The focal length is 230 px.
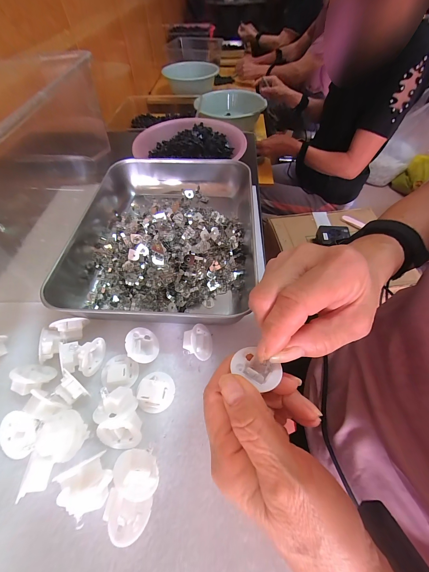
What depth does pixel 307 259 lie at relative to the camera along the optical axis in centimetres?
15.2

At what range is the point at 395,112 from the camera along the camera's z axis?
23.52 inches

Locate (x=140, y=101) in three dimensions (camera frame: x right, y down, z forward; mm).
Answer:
(-321, -800, 1015)

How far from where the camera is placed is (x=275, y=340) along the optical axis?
139 millimetres

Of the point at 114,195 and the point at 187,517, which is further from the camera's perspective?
the point at 114,195

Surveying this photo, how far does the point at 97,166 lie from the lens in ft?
1.200

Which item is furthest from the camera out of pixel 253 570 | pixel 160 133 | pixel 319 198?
pixel 319 198

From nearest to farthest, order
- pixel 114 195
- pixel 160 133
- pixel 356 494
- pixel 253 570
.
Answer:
1. pixel 253 570
2. pixel 356 494
3. pixel 114 195
4. pixel 160 133

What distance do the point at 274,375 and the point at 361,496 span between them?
208mm

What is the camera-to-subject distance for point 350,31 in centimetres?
79.0

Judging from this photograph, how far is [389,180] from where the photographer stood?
5.488ft

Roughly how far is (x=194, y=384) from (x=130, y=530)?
0.098 metres

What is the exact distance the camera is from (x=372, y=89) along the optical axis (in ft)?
2.215

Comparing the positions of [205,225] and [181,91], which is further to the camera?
[181,91]

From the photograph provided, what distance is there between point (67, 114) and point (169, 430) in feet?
1.922

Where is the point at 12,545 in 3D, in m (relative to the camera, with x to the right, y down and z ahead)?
(-0.135, 0.173, 0.157)

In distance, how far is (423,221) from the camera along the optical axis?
24.3cm

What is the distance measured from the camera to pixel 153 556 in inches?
6.00

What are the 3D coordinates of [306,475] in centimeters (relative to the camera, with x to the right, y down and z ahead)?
(4.4, 9.1, 11.3)

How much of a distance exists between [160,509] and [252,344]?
143 mm

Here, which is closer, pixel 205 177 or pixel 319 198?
pixel 205 177

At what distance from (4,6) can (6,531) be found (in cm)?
85.7

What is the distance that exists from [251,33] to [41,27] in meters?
2.089
